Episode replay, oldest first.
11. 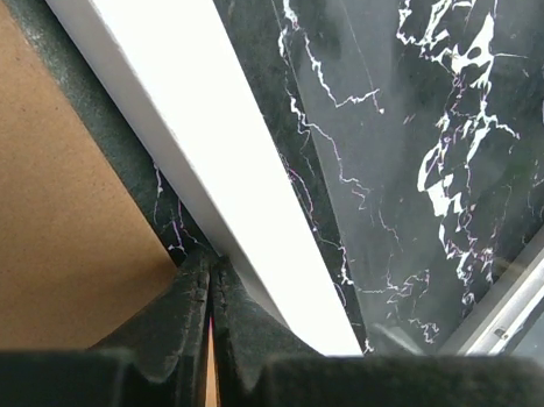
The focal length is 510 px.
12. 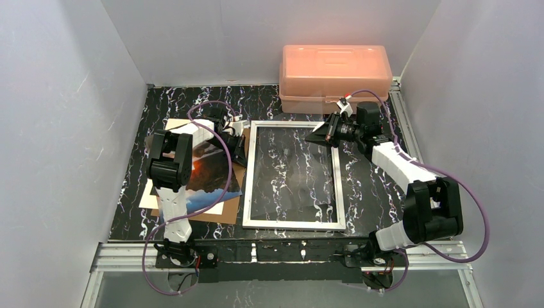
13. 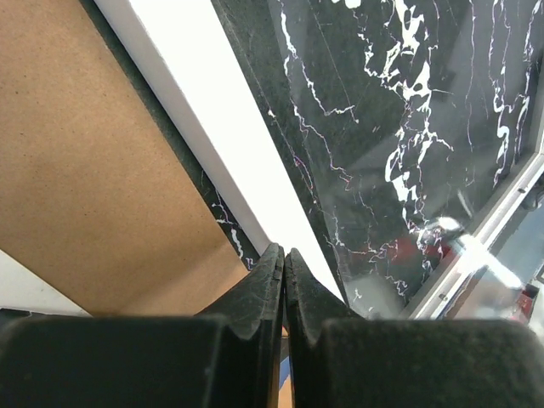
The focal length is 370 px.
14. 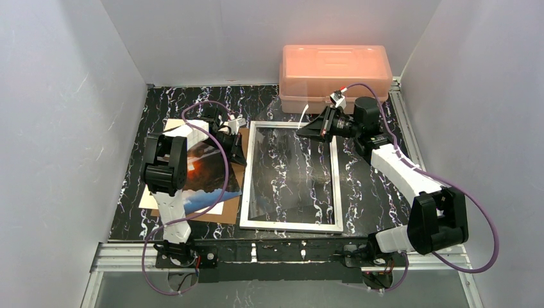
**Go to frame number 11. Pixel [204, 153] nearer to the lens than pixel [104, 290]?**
yes

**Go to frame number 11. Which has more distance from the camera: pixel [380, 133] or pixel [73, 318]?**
pixel [380, 133]

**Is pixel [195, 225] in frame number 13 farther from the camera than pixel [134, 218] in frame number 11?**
yes

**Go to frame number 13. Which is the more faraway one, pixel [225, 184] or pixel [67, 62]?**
pixel [225, 184]

